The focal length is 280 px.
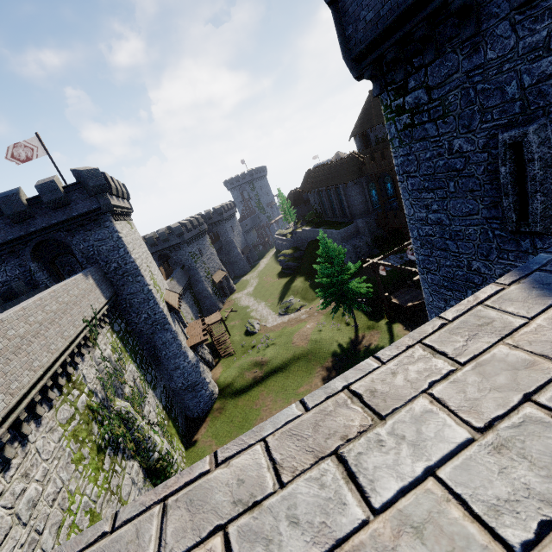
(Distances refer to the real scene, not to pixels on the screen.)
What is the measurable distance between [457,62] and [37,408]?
1704 cm

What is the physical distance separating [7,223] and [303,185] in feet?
170

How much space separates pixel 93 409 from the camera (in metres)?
13.8

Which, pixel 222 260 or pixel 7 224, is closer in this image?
pixel 7 224

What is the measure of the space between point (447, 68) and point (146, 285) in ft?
78.0

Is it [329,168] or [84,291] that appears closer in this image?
[84,291]

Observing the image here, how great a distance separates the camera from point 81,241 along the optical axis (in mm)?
21672

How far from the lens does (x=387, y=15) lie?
705 centimetres

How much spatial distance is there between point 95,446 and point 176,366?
41.7 ft

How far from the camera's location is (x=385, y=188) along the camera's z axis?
141 feet

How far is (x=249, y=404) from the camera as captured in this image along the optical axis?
26016 mm

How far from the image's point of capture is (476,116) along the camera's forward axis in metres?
6.67

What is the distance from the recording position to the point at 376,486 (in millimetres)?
761

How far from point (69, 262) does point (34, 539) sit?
26.4 m

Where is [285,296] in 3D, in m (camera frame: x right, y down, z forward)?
(1.65, 3.37, 45.94)

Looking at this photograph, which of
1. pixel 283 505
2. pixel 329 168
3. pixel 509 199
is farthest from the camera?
pixel 329 168

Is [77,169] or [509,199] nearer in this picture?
[509,199]

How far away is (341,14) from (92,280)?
807 inches

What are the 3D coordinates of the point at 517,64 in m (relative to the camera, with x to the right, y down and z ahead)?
(4.90, -4.29, 5.59)

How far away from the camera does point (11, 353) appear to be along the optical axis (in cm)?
990

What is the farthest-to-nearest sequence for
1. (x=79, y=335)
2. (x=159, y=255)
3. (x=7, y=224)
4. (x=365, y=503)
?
(x=159, y=255) > (x=7, y=224) > (x=79, y=335) > (x=365, y=503)

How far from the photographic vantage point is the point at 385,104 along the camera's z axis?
29.2 ft

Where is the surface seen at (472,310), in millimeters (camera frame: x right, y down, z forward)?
(894, 159, 1257)
